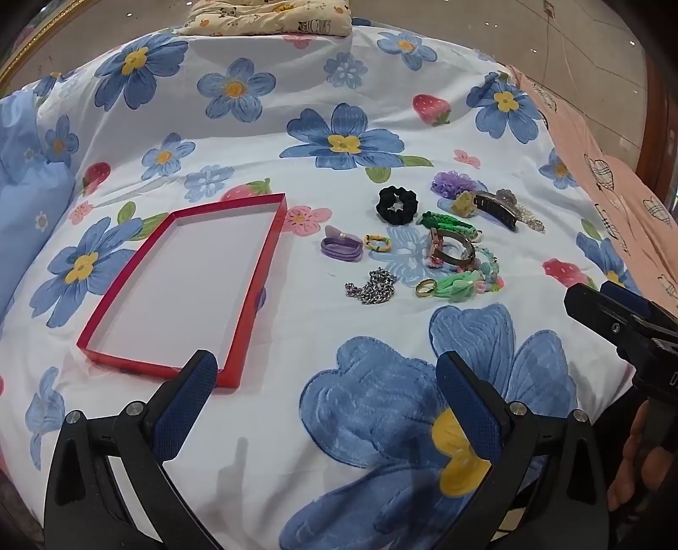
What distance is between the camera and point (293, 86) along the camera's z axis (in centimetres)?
50.2

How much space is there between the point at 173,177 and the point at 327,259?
0.424 m

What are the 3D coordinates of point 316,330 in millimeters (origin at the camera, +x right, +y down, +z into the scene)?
(-9, 45, 224)

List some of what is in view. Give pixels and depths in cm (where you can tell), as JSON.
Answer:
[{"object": "gold ring", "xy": [425, 288]}, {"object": "silver chain", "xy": [373, 288]}, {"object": "black scrunchie", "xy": [397, 204], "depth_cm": 36.5}, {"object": "purple hair tie", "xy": [341, 248]}, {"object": "shallow red tray", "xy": [237, 322]}, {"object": "metal bangle", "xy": [451, 252]}]

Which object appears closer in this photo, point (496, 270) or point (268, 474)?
point (268, 474)

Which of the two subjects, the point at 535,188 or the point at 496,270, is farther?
the point at 535,188

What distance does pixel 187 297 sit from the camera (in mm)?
270

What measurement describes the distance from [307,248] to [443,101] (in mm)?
611

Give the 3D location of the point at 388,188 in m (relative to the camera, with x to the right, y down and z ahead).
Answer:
(0.096, -0.142, 0.387)

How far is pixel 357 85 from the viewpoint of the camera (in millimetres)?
528

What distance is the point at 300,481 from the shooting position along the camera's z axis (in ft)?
0.420

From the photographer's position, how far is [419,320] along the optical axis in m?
0.223

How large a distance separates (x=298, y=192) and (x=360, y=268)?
201mm

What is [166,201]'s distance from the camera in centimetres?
44.4

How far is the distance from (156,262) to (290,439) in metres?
0.315

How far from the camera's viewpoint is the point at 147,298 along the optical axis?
0.272 meters

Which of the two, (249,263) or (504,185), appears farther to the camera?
(504,185)

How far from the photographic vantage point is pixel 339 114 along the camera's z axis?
555mm
